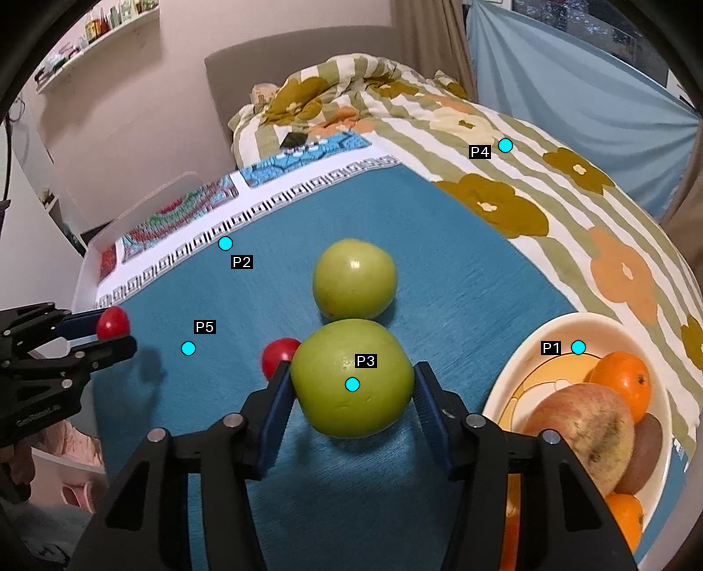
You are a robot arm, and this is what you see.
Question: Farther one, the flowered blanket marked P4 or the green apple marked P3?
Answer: The flowered blanket

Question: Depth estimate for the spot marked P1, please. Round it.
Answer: 0.14 m

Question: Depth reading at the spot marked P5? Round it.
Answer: 0.19 m

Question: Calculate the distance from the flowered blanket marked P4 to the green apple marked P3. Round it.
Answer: 0.97 m

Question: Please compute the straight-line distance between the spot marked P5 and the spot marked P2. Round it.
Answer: 0.12 m

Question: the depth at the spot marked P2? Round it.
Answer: 0.25 m

